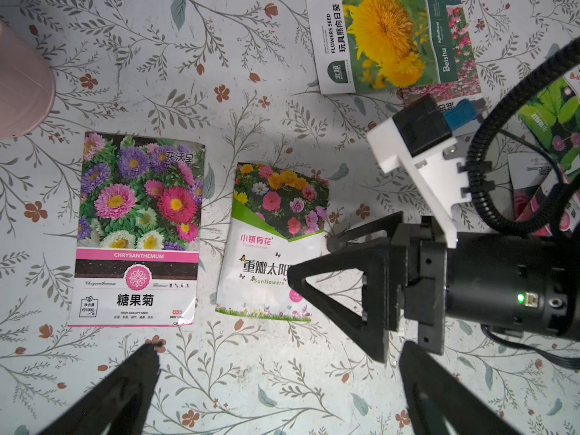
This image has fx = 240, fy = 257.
Can you tell me which is farther away, the yellow-flower packet at (x=378, y=45) or the aster packet at (x=137, y=229)?
Looks like the yellow-flower packet.
I need to know: is the spot at (x=372, y=119) nearer the camera than the spot at (x=162, y=189) is?
no
camera to the spot at (x=350, y=221) distance pls
28.4 centimetres, roughly.
Tell me if the spot at (x=265, y=88) is farther away than the spot at (x=3, y=41).
yes
Quick one: depth of the white-fronted packet at (x=270, y=245)?
Looks like 26.1 centimetres.
what is distance of the spot at (x=165, y=390) to the camera
23.5 centimetres from the camera.
Need depth of the spot at (x=42, y=231) from the camera.
It's roughly 21.4 centimetres from the lens.
